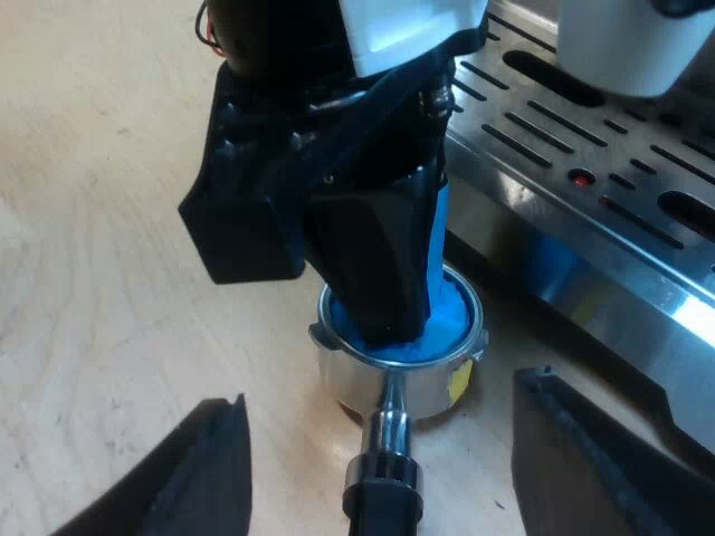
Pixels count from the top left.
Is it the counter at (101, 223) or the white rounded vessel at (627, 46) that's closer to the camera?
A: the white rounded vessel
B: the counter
A
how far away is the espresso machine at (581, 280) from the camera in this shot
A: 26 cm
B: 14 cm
A
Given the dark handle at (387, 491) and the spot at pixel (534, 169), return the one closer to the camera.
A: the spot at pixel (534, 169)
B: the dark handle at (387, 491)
B
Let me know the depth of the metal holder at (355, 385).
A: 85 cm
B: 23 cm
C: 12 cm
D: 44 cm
B
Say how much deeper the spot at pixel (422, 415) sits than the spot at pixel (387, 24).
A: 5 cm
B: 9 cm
B
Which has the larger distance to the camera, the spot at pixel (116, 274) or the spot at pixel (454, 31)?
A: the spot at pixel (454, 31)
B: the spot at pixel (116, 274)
B
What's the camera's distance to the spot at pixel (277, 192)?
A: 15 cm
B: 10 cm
A
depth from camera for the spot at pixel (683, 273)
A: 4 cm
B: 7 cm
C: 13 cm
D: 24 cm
D
